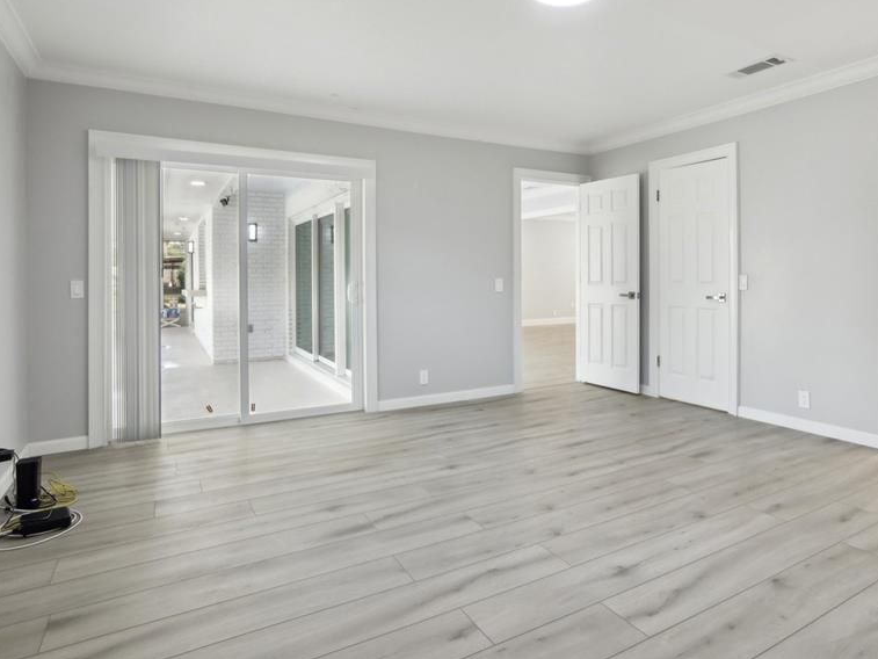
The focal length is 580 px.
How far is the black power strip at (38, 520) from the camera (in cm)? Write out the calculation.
Edge pixels: (14, 528), (72, 517)
True size ≈ 26.6 cm
Size in pixels = √((72 - 14)² + (528 - 517)²) = 59 px
Depth = focal length · true size / size in pixels = 580 · 26.6 / 59 = 261.5 cm
